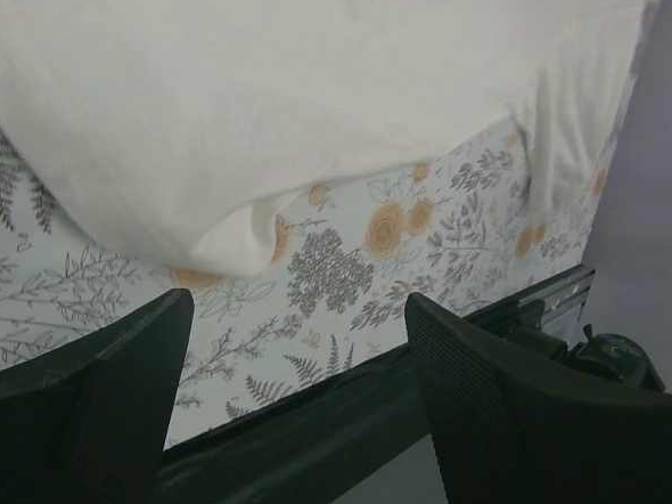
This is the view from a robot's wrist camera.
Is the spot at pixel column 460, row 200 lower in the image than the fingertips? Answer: No.
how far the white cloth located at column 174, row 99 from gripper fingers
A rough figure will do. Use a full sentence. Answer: From the end effector fingertips to the white cloth located at column 174, row 99 it is 4 inches.
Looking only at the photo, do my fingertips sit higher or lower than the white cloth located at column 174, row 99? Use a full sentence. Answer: The fingertips are lower in the photo.
